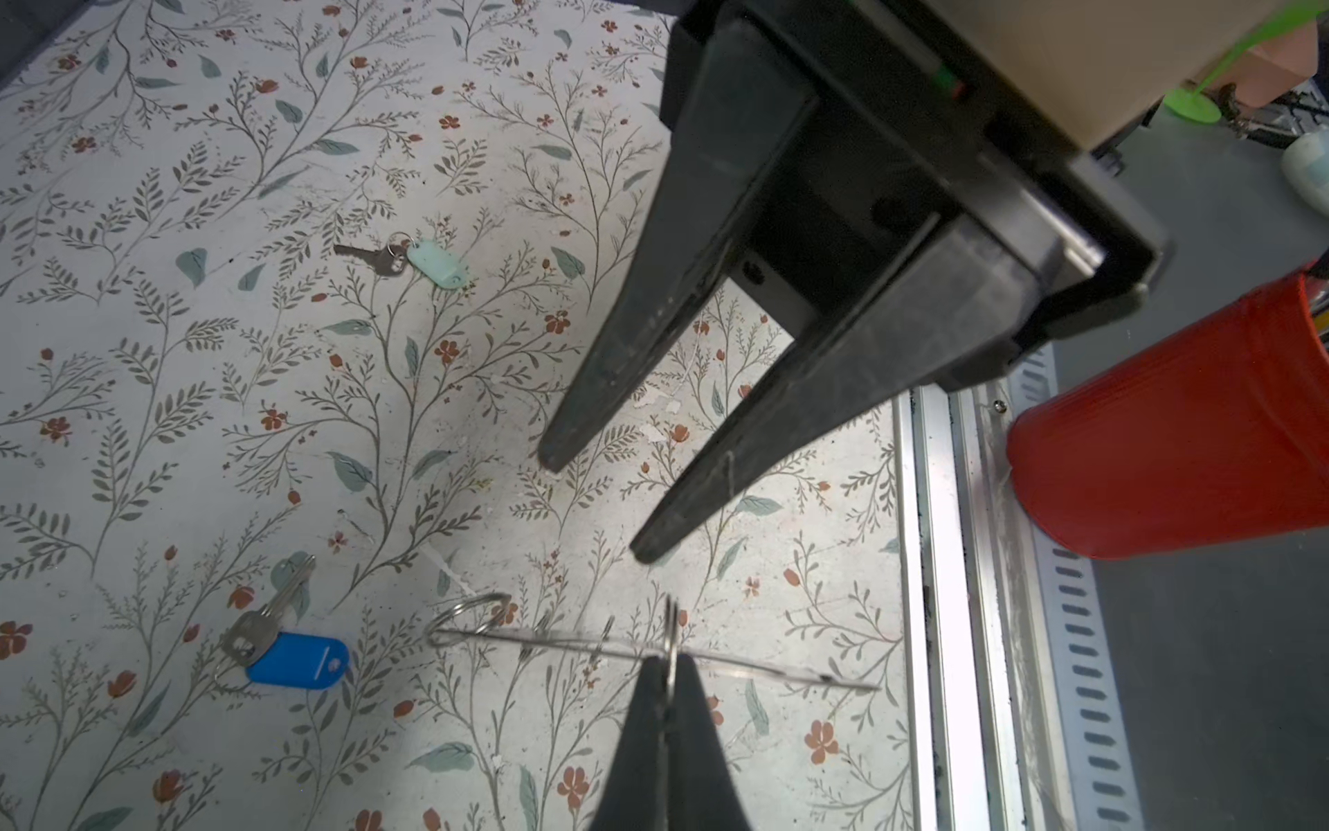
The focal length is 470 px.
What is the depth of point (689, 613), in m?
0.271
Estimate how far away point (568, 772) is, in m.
0.236
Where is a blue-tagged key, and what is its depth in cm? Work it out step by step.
Position in the image: (302, 662)
Edge pixels: (262, 656), (346, 666)
Span in pixels = sqrt((346 - 262)^2 + (666 - 656)^2) = 85 px
Physical span: about 4.2 cm
Distance = focal length * physical span / span in pixels = 470 * 4.2 / 85 = 23.2 cm
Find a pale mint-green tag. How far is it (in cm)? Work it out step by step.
Position in the image: (431, 257)
Edge pixels: (412, 243), (465, 285)
Span in pixels = sqrt((465 - 412)^2 + (285 - 243)^2) = 68 px
Physical span: about 5.0 cm
Distance = focal length * physical span / span in pixels = 470 * 5.0 / 68 = 34.6 cm
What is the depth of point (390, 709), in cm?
23.8
